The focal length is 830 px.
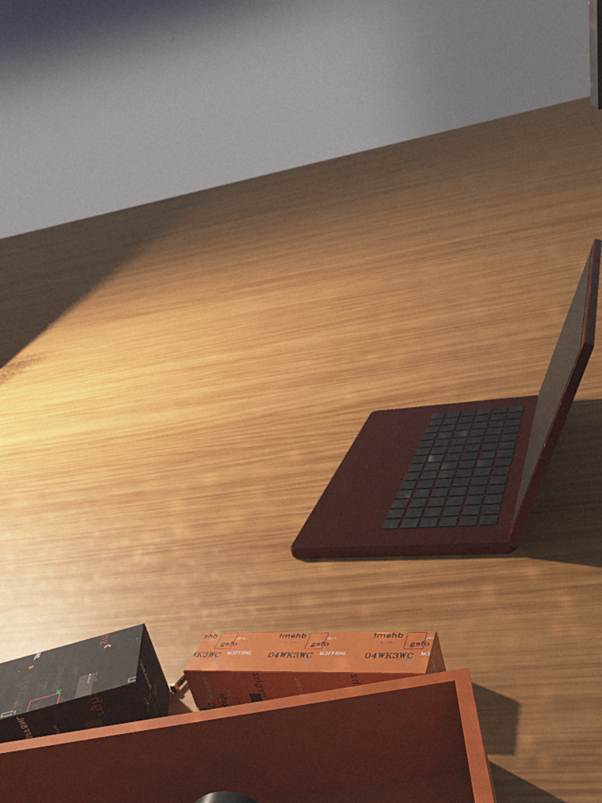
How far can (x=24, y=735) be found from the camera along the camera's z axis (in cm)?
59.5

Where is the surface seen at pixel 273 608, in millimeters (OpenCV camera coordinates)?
(-24, 188, 752)

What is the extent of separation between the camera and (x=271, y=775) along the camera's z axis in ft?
1.767

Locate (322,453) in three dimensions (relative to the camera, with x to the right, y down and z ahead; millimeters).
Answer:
(27, 65, 1037)

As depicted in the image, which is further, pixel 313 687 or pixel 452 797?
pixel 313 687

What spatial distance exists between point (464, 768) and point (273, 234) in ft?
7.709

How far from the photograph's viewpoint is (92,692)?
59.2 cm

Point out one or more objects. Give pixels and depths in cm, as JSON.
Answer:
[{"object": "laptop", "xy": [453, 463], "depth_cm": 89.7}]

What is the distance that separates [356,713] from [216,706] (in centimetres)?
17.0

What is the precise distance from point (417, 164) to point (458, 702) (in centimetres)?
322.2

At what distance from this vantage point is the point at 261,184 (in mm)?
4336

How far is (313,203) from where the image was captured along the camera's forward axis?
124.92 inches

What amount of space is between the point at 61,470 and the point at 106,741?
72.0 centimetres

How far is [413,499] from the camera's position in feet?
2.777

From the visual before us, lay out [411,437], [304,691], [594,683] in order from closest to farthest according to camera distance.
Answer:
[594,683], [304,691], [411,437]

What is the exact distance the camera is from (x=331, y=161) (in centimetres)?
455.6

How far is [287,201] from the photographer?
3.412 metres

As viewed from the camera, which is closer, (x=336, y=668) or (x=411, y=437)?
(x=336, y=668)
